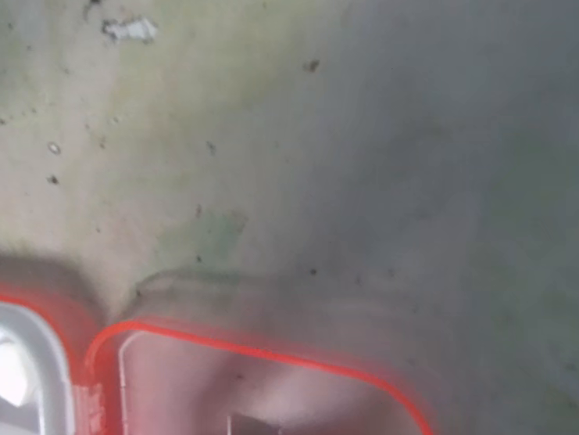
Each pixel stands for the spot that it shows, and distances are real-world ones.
- Checking: how far is pixel x=520, y=190 from pixel x=18, y=414?
- Around 0.113 m, point to point.
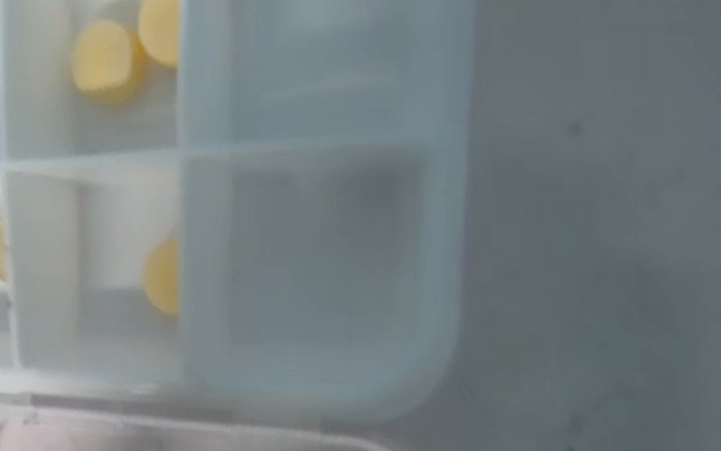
- Checking: how far is pixel x=205, y=180 from pixel x=107, y=88?
- Around 0.023 m, point to point.
